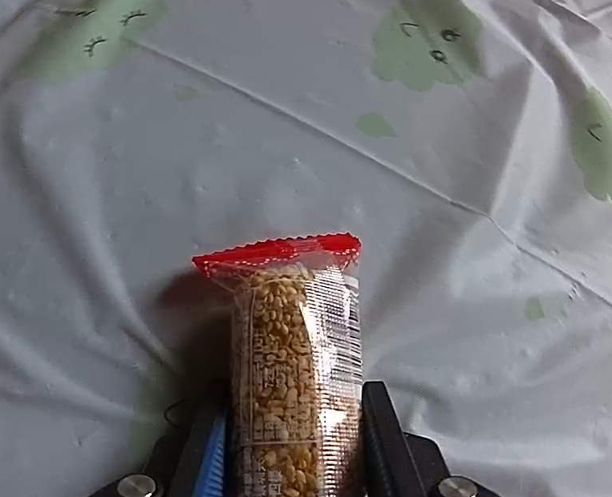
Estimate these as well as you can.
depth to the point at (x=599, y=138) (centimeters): 18.4
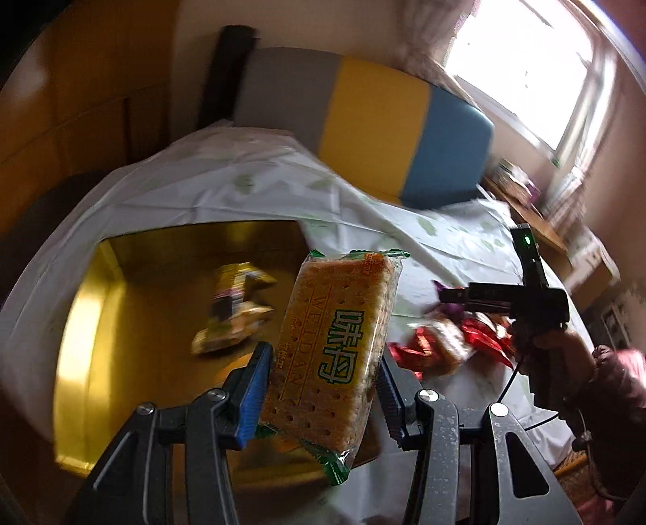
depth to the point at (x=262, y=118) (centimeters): 80.1
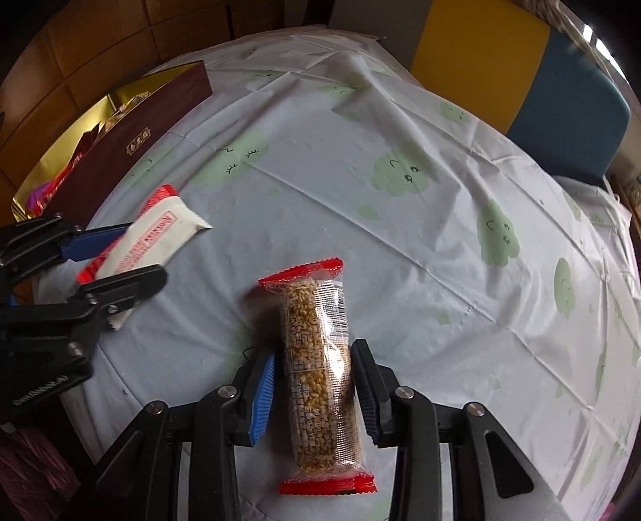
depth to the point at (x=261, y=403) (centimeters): 7.7
